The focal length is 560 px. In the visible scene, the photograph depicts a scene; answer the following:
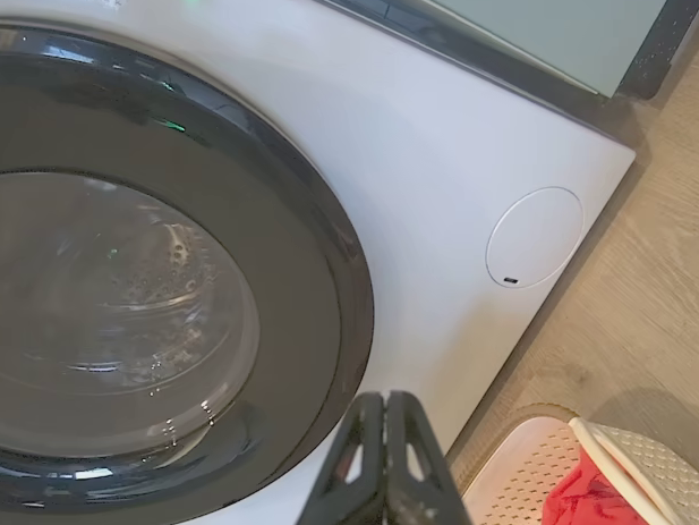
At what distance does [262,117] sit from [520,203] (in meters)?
0.26

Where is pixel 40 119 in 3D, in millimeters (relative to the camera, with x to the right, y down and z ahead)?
(-198, -91, 374)

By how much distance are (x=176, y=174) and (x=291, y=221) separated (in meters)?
0.09

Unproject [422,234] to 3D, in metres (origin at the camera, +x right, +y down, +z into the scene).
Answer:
(0.067, -0.026, 0.522)

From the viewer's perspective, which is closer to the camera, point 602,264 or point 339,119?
point 339,119

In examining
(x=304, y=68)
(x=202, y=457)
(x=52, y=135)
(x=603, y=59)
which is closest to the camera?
(x=52, y=135)

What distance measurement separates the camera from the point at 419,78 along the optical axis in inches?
17.94

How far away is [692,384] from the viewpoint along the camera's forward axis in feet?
1.55

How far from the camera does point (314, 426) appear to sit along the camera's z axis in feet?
1.84

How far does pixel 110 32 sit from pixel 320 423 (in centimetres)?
38.1

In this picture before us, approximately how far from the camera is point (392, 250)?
1.713ft

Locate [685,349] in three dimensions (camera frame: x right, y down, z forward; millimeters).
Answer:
(305, 78, 486)

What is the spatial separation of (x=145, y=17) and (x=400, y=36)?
0.18 m

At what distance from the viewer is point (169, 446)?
57.0cm

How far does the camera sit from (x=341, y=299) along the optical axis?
0.49 meters

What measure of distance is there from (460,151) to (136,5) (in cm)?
26.8

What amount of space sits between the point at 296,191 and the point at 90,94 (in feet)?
0.48

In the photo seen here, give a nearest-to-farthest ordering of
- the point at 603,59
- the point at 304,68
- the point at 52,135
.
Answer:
1. the point at 52,135
2. the point at 304,68
3. the point at 603,59

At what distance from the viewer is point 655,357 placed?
0.51 m

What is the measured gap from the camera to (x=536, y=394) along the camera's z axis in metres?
0.63

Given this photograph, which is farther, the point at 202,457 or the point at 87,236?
the point at 202,457

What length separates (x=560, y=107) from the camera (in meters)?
0.51

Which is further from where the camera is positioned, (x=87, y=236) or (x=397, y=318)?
(x=397, y=318)
